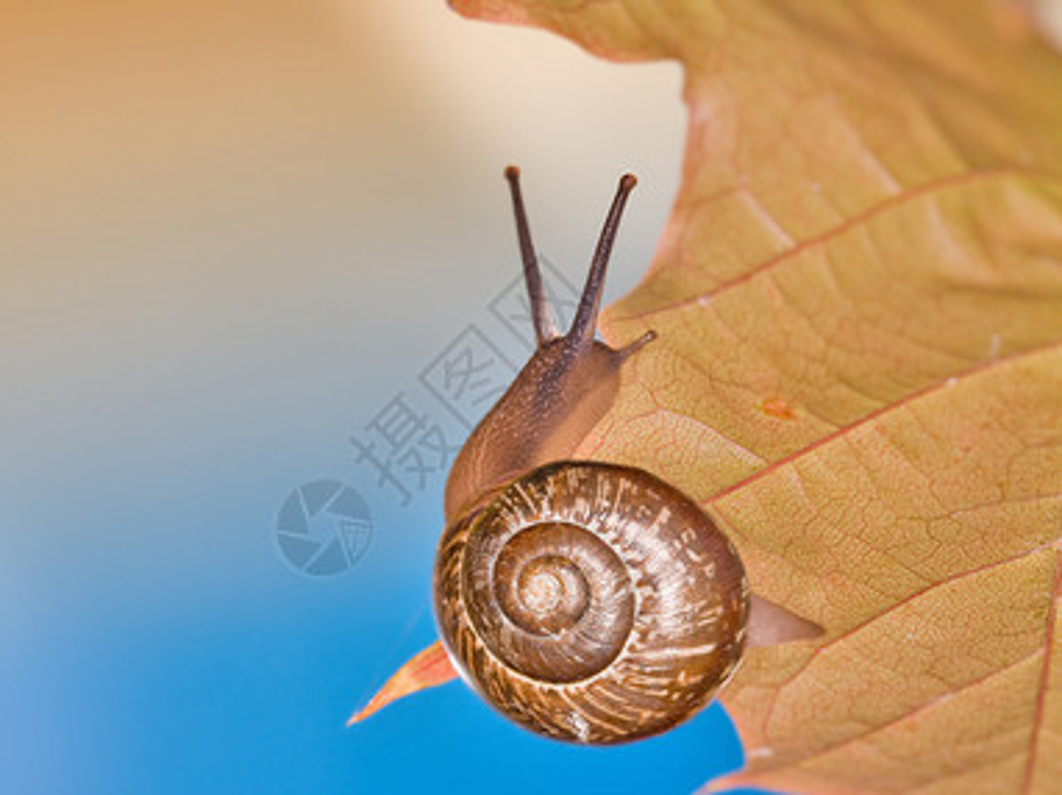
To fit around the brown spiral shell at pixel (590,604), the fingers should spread 21 mm.
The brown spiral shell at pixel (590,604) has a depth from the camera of 116 mm.
